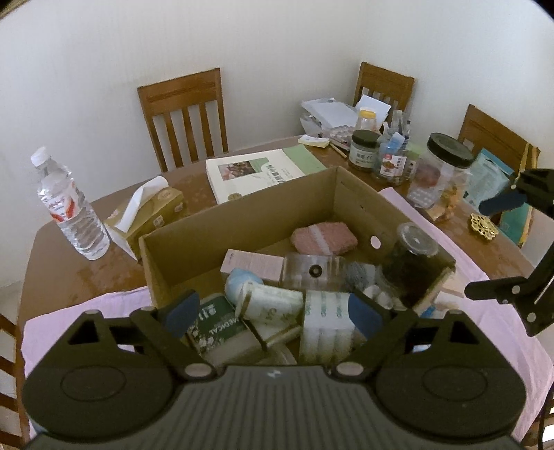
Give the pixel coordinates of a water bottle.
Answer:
(69, 211)

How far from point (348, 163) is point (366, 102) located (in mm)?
930

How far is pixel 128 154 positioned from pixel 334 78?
1.178 meters

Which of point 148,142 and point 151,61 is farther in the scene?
point 148,142

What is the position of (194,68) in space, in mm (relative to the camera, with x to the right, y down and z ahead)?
(-358, -742, 946)

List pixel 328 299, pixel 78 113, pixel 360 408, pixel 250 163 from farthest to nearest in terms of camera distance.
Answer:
pixel 78 113, pixel 250 163, pixel 328 299, pixel 360 408

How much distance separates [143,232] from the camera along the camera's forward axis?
0.369 metres

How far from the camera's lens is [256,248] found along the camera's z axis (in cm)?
37.8

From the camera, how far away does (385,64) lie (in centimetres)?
108.2

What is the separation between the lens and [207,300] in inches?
11.10

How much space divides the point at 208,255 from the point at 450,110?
1199 mm

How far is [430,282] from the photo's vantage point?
0.264m

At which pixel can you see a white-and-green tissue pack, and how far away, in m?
[270,305], 0.248 m

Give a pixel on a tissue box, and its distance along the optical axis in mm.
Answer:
[149, 215], 375 mm

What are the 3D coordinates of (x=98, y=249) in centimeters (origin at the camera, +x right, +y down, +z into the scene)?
(-30.8, 2.8, 37.6)

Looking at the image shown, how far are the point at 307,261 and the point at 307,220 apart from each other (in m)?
0.132

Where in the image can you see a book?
(256,173)

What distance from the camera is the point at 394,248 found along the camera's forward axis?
0.259 m

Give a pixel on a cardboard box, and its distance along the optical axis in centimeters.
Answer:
(242, 208), 31.9 centimeters

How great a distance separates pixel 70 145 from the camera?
0.869 m

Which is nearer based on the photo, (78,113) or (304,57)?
(78,113)

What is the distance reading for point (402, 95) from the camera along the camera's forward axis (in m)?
1.047

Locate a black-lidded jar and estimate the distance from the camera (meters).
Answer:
(443, 173), 0.363 meters
